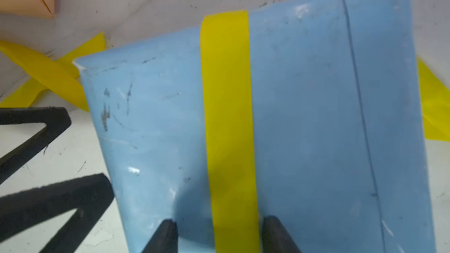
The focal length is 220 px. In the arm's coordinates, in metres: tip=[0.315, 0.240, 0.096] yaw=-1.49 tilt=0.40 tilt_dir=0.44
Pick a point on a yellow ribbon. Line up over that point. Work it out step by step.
Yellow ribbon: at (227, 115)
Where the gripper would land: (218, 230)
Offset right in the image ~ 0.003 m
Offset up in the image ~ 0.047 m
Image right, in the arm's axes = (cos(yaw), sin(yaw)) = (cos(-1.49), sin(-1.49)) = (0.081, -0.997)
Image up, in the arm's axes = (-sin(yaw), cos(yaw)) = (0.997, 0.081)
Move = offset right * image right + offset up * image up = 0.003 * (0.081, -0.997) + 0.047 * (0.997, 0.081) = (0.047, 0.001) m
Target = tip + move = (0.315, 0.240) + (0.047, 0.001) = (0.362, 0.241) m
Length of the move = sqrt(0.047**2 + 0.001**2) = 0.047 m
Lined up before the move (within 0.02 m)? 0.047 >= 0.02, so no
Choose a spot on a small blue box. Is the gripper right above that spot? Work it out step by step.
Small blue box: at (316, 115)
Where the gripper would land: (218, 230)
Offset right in the image ~ 0.037 m
Offset up in the image ~ 0.048 m
Image right, in the arm's axes = (cos(yaw), sin(yaw)) = (cos(-1.49), sin(-1.49)) = (0.081, -0.997)
Image up, in the arm's axes = (-sin(yaw), cos(yaw)) = (0.997, 0.081)
Move = offset right * image right + offset up * image up = 0.037 * (0.081, -0.997) + 0.048 * (0.997, 0.081) = (0.051, -0.033) m
Target = tip + move = (0.315, 0.240) + (0.051, -0.033) = (0.366, 0.207) m
Length of the move = sqrt(0.051**2 + (-0.033)**2) = 0.061 m
Lined up (within 0.02 m)? 0.061 >= 0.02, so no
